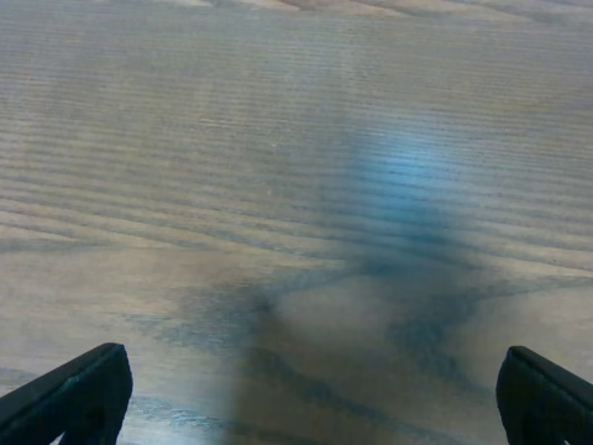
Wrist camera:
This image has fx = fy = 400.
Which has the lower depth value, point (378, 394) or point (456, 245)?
Point (378, 394).

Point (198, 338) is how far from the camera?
18.3 cm.

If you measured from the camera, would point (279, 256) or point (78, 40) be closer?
Point (279, 256).

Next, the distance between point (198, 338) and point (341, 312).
6.6 cm.

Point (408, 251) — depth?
19.6 cm.

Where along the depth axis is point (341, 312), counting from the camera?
18.5 cm.

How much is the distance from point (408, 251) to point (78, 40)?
25.2 cm.

